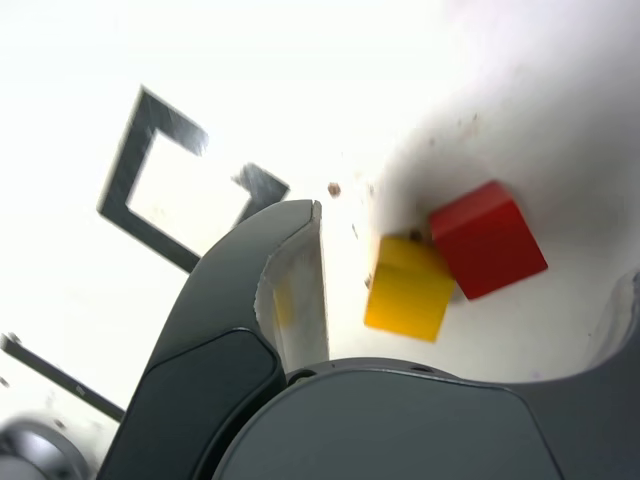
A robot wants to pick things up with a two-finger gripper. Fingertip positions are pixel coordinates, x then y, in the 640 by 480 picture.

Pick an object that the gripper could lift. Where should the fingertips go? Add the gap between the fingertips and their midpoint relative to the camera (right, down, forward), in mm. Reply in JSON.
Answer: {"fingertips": [[350, 276], [454, 310]], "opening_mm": 65, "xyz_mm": [52, 32, 237]}

